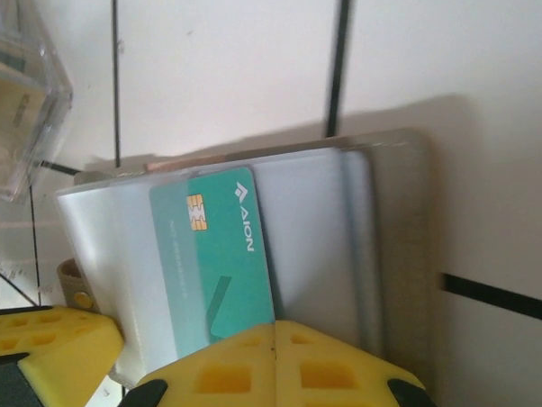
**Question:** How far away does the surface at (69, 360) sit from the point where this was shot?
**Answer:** 13.8 centimeters.

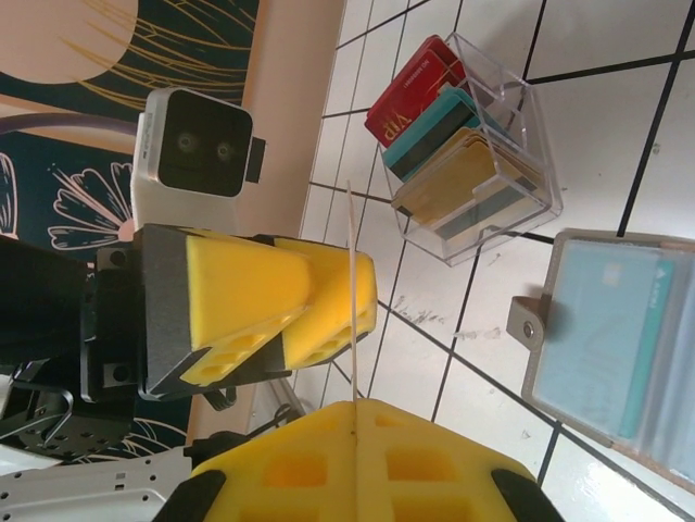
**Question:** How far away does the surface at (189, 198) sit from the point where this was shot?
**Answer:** 19.6 centimeters.

